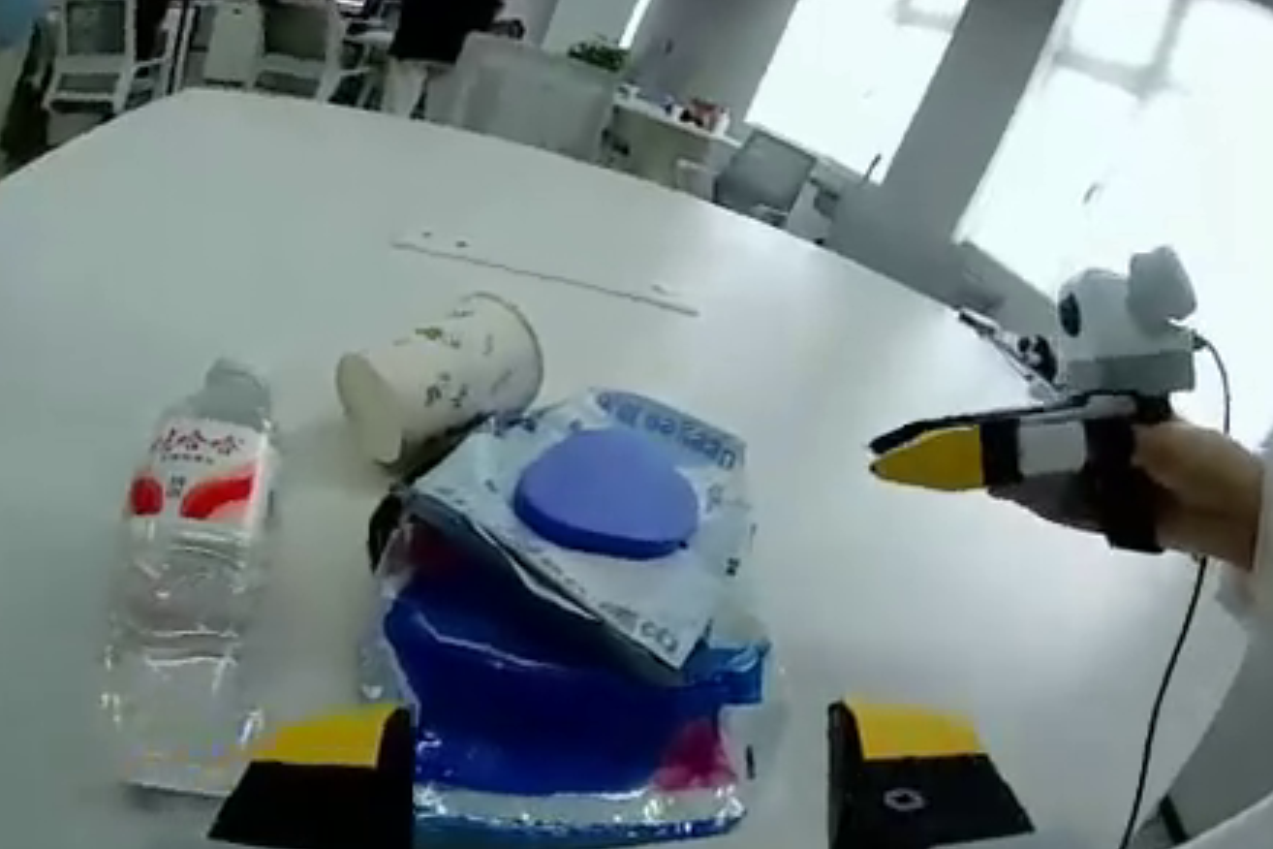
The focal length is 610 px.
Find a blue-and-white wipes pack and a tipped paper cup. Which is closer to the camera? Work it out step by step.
Blue-and-white wipes pack: at (582, 597), depth ≈ 17.2 cm
Tipped paper cup: at (434, 373), depth ≈ 25.4 cm
Comparison: 17.2 < 25.4
Closer to the camera: blue-and-white wipes pack
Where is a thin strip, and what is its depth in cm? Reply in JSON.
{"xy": [544, 271], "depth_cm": 53.0}
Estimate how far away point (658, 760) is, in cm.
19.4
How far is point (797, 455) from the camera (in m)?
0.434
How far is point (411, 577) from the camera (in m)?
0.168
